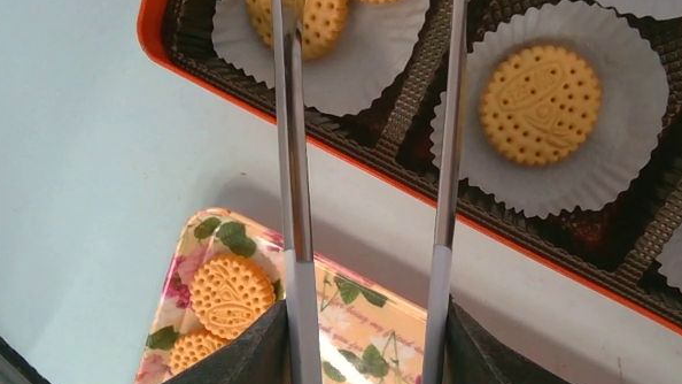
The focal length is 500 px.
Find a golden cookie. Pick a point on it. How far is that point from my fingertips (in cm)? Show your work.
Where the fingertips would meet: pixel (367, 309), depth ≈ 14.9 cm
Golden cookie: pixel (542, 92), depth ≈ 20.0 cm
Ahead = object depth - fingertip depth = 20.0 - 14.9 = 5.1 cm
Right of the fingertips ≈ 7.1 cm
Down from the fingertips ≈ -8.2 cm
Straight-line distance = √(ahead² + right² + down²) = √(5.1² + 7.1² + (-8.2)²) = 12.0 cm
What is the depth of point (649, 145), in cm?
19.4
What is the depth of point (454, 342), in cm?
12.1
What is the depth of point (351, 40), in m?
0.216
